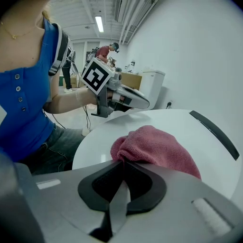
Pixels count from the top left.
Q1. Tell me the distance between the camera and the spot at pixel (164, 102). Use a full sentence.
A1. In this image, the depth of the spot at pixel (164, 102) is roughly 0.755 m.

Q2. How far does the spot at pixel (142, 88) lie from the point of view of this shot? Use a full sentence.
A2. The spot at pixel (142, 88) lies at roughly 0.909 m from the camera.

Q3. Quick one: depth of the spot at pixel (118, 62)? Use a full sentence.
A3. The spot at pixel (118, 62) is at a depth of 3.195 m.

Q4. What distance separates the cloth seen at (155, 147) from the camera? Use a full sentence.
A4. Relative to the camera, the cloth seen at (155, 147) sits at a depth of 0.094 m.

Q5. Give me the range from the camera to the spot at pixel (161, 145). Use a full sentence.
A5. From where the picture was taken, the spot at pixel (161, 145) is about 0.094 m away.

Q6. I need to know: is the spot at pixel (182, 113) over 0.2 m from the camera?
A6. yep

